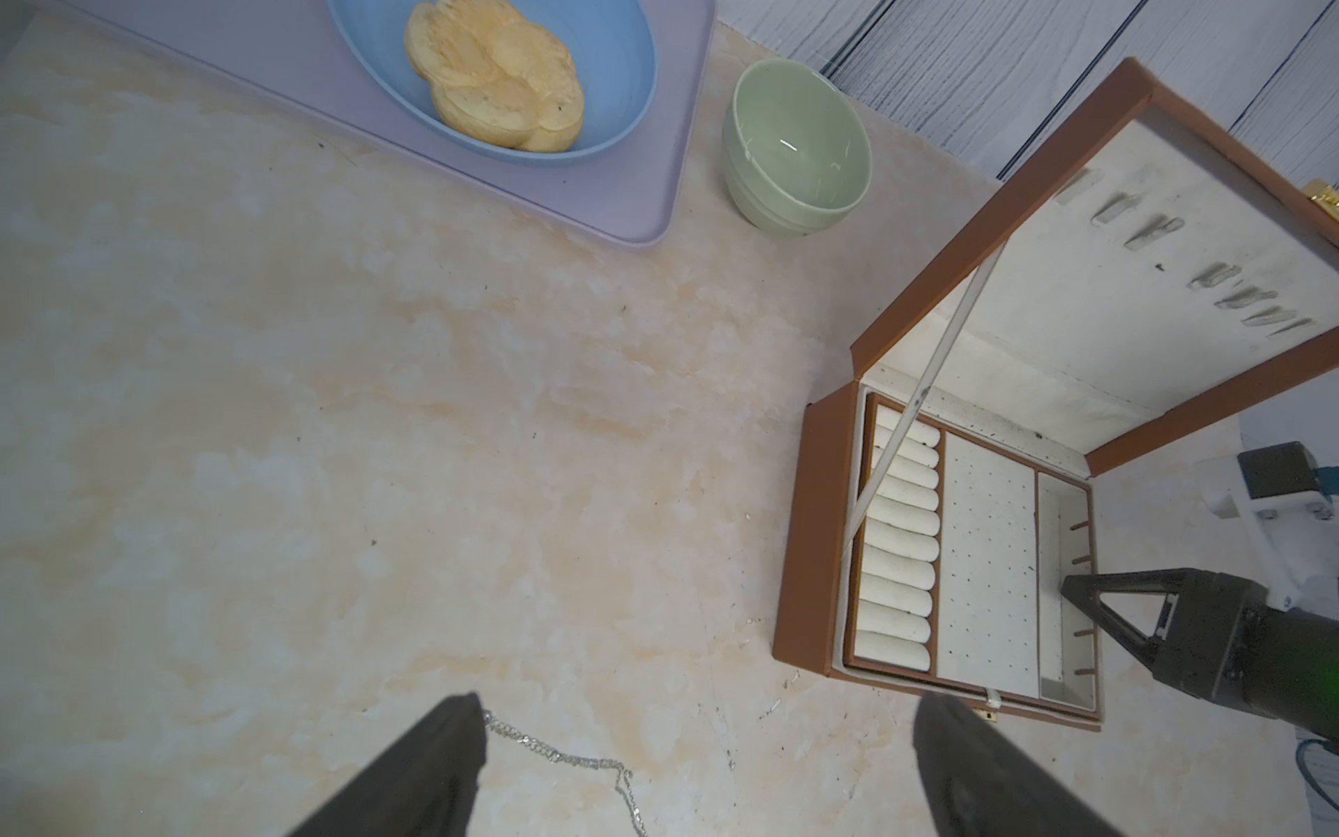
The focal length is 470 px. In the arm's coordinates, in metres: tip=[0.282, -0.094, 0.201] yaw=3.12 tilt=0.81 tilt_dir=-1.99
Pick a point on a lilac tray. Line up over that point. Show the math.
Lilac tray: at (272, 44)
Spot straight below the gripper: (559, 622)
Gap right in the picture ≈ -0.181 m
Gap up in the picture ≈ 0.298 m
Picture right, in the arm's axes = (cos(yaw), sin(yaw)) = (cos(3.12), sin(3.12)) = (-1.000, 0.022)
Picture up, in the arm's axes = (-sin(yaw), cos(yaw)) = (-0.022, -1.000)
Move = gap right * picture right + gap up * picture up = -0.181 * (-1.000, 0.022) + 0.298 * (-0.022, -1.000) = (0.174, -0.302) m
Goal = tip + move = (0.282, -0.094) + (0.174, -0.302) = (0.456, -0.396) m
Distance to move = sqrt(0.174^2 + (-0.302)^2) = 0.349 m
Lined up to begin with (within 0.02 m)? 0.349 >= 0.02, so no
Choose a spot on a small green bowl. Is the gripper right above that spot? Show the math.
Small green bowl: at (797, 144)
Spot straight below the gripper: (559, 622)
Gap right in the picture ≈ 0.155 m
Gap up in the picture ≈ 0.328 m
Picture right, in the arm's axes = (cos(yaw), sin(yaw)) = (cos(3.12), sin(3.12)) = (-1.000, 0.022)
Picture up, in the arm's axes = (-sin(yaw), cos(yaw)) = (-0.022, -1.000)
Move = gap right * picture right + gap up * picture up = 0.155 * (-1.000, 0.022) + 0.328 * (-0.022, -1.000) = (-0.162, -0.325) m
Goal = tip + move = (0.282, -0.094) + (-0.162, -0.325) = (0.120, -0.419) m
Distance to move = sqrt((-0.162)^2 + (-0.325)^2) = 0.363 m
Lined up (within 0.02 m)? 0.363 >= 0.02, so no
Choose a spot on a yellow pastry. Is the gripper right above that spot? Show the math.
Yellow pastry: at (495, 65)
Spot straight below the gripper: (559, 622)
Gap right in the picture ≈ -0.063 m
Gap up in the picture ≈ 0.299 m
Picture right, in the arm's axes = (cos(yaw), sin(yaw)) = (cos(3.12), sin(3.12)) = (-1.000, 0.022)
Picture up, in the arm's axes = (-sin(yaw), cos(yaw)) = (-0.022, -1.000)
Move = gap right * picture right + gap up * picture up = -0.063 * (-1.000, 0.022) + 0.299 * (-0.022, -1.000) = (0.056, -0.300) m
Goal = tip + move = (0.282, -0.094) + (0.056, -0.300) = (0.338, -0.394) m
Distance to move = sqrt(0.056^2 + (-0.300)^2) = 0.305 m
Lined up (within 0.02 m)? 0.305 >= 0.02, so no
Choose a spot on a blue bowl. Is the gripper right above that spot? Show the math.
Blue bowl: at (602, 30)
Spot straight below the gripper: (559, 622)
Gap right in the picture ≈ 0.002 m
Gap up in the picture ≈ 0.384 m
Picture right, in the arm's axes = (cos(yaw), sin(yaw)) = (cos(3.12), sin(3.12)) = (-1.000, 0.022)
Picture up, in the arm's axes = (-sin(yaw), cos(yaw)) = (-0.022, -1.000)
Move = gap right * picture right + gap up * picture up = 0.002 * (-1.000, 0.022) + 0.384 * (-0.022, -1.000) = (-0.010, -0.384) m
Goal = tip + move = (0.282, -0.094) + (-0.010, -0.384) = (0.272, -0.478) m
Distance to move = sqrt((-0.010)^2 + (-0.384)^2) = 0.384 m
Lined up (within 0.02 m)? 0.384 >= 0.02, so no
